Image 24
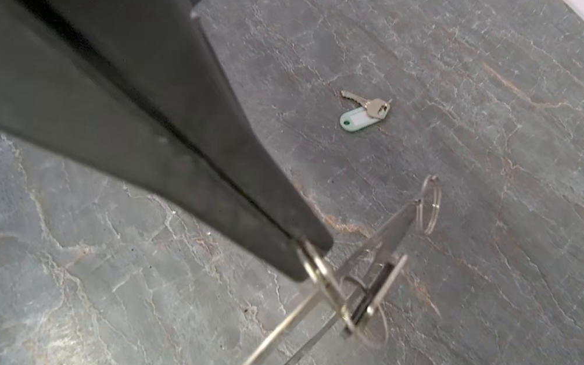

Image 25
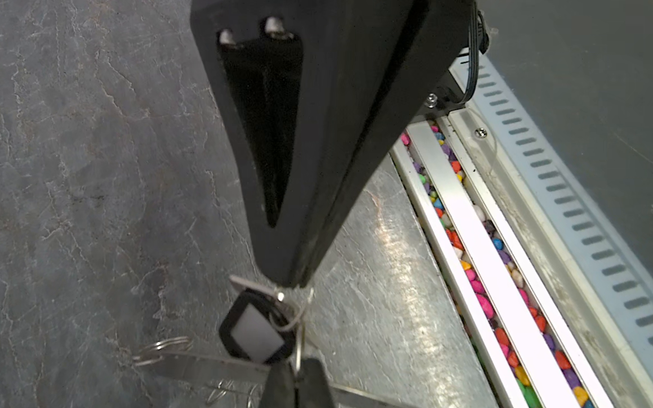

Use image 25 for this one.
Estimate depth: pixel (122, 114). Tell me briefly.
About 33.1 centimeters.
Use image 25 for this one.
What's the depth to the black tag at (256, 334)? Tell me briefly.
Looks like 11.0 centimeters.
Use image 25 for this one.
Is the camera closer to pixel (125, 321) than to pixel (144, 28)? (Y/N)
Y.
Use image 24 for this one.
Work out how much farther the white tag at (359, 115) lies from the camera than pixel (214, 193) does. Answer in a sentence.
That's about 30.8 centimeters.
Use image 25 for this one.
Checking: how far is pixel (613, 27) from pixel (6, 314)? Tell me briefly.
Straight line: 59.7 centimeters.
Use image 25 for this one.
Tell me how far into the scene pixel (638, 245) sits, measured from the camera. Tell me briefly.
About 30.2 centimeters from the camera.
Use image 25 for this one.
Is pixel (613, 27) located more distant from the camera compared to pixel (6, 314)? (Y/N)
Y.
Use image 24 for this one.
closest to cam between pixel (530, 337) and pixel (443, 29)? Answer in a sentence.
The nearer one is pixel (530, 337).
